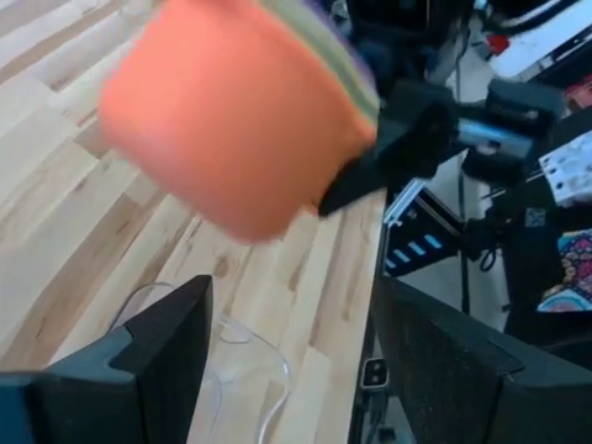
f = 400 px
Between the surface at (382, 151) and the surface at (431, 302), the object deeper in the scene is the surface at (382, 151).
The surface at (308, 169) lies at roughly 0.121 m from the camera.
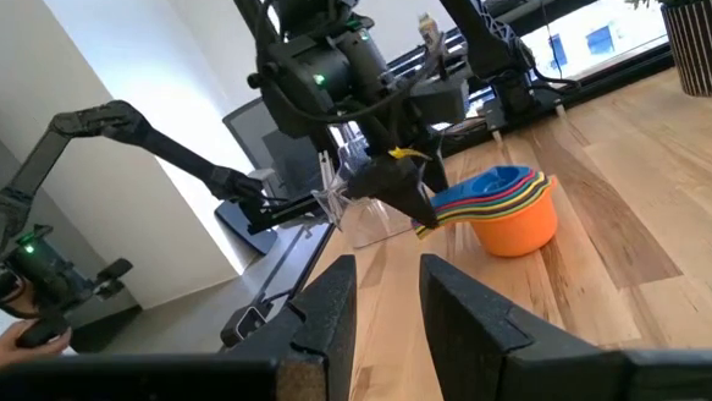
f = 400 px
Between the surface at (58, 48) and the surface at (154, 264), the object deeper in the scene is the surface at (154, 264).
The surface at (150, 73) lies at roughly 2.977 m from the camera.
